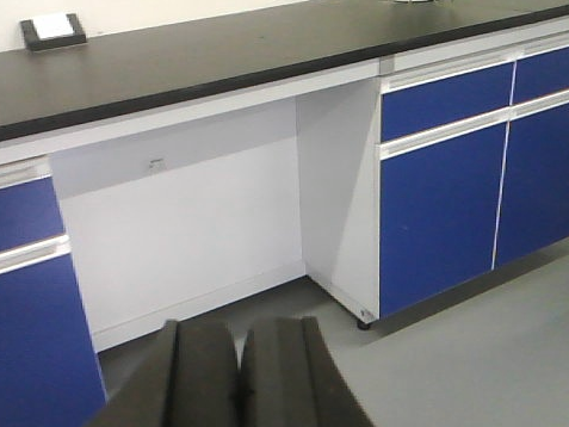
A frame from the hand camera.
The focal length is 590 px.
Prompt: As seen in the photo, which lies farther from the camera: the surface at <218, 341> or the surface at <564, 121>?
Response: The surface at <564, 121>.

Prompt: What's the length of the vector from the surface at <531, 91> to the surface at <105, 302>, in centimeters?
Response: About 119 centimetres.

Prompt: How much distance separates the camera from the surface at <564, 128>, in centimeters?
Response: About 161 centimetres.

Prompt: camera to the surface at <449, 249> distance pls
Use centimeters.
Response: About 154 centimetres.

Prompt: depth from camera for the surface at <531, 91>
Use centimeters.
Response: About 149 centimetres.

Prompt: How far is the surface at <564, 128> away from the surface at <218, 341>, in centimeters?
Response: About 169 centimetres.

